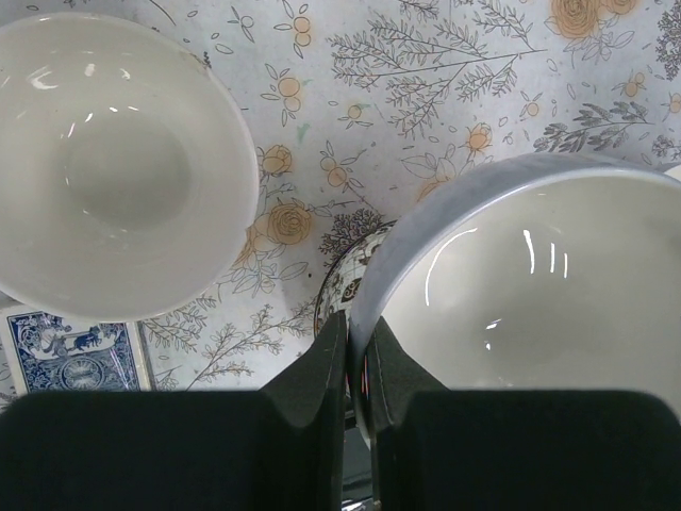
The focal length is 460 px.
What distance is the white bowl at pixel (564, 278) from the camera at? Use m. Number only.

0.169

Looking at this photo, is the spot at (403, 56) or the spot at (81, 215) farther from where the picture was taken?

spot at (403, 56)

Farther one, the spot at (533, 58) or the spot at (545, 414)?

spot at (533, 58)

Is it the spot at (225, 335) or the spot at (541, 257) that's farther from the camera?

spot at (225, 335)

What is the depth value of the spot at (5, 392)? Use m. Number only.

0.270

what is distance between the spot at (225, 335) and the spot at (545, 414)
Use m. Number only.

0.279

